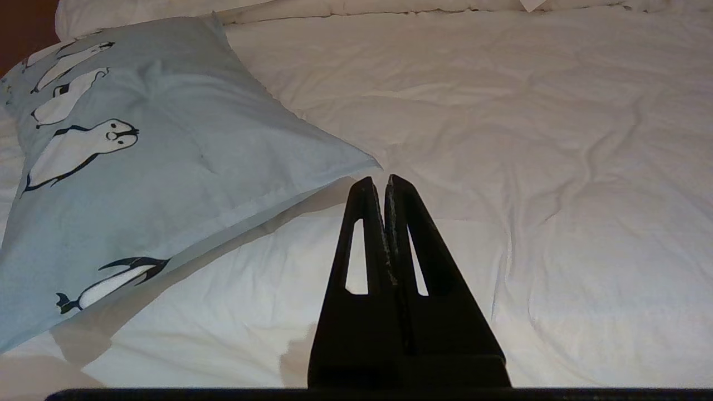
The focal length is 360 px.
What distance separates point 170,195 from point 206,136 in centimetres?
7.0

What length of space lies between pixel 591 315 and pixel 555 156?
0.845 ft

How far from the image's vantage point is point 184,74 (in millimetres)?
409

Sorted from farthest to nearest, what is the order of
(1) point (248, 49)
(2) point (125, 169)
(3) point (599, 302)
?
(1) point (248, 49) → (3) point (599, 302) → (2) point (125, 169)

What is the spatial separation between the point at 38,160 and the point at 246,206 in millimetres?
203

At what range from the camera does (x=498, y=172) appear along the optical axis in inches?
20.62

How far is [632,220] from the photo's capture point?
0.456 m

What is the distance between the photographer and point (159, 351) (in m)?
0.386

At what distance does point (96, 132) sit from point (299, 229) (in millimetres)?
231

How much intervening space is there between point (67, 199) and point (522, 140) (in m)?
0.595

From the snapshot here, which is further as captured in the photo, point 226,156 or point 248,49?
point 248,49

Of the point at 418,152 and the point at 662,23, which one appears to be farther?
the point at 662,23

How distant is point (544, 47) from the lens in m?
0.873

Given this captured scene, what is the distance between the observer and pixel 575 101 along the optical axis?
679mm

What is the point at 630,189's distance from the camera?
0.497 m

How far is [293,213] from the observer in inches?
18.33

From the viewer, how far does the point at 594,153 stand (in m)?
0.558

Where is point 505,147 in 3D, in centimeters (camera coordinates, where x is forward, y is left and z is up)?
(56.9, -23.4, 8.7)

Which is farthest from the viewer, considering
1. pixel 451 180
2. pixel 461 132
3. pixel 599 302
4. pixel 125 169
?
pixel 461 132

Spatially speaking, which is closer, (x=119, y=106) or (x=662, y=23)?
(x=119, y=106)

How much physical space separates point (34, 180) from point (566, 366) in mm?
558

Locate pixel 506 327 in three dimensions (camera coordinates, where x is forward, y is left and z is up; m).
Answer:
(0.379, -0.157, -0.133)

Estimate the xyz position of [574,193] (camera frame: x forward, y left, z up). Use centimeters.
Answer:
(49.2, -29.7, 1.2)
